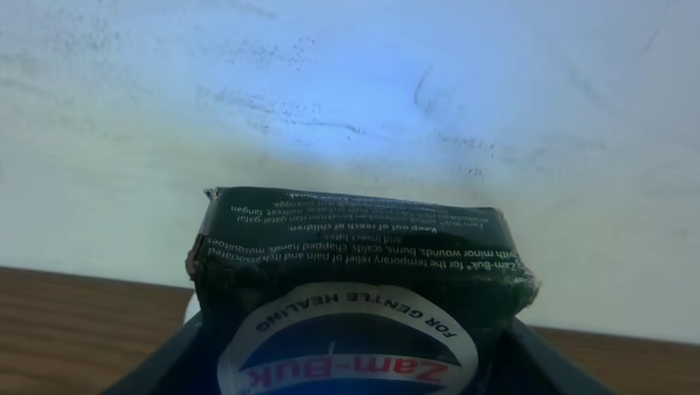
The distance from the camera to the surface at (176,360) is 7 cm.
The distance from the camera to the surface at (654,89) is 18 cm.
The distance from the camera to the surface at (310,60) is 16 cm.
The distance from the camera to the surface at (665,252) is 25 cm.
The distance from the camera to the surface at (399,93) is 17 cm.
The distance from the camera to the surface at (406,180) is 21 cm.
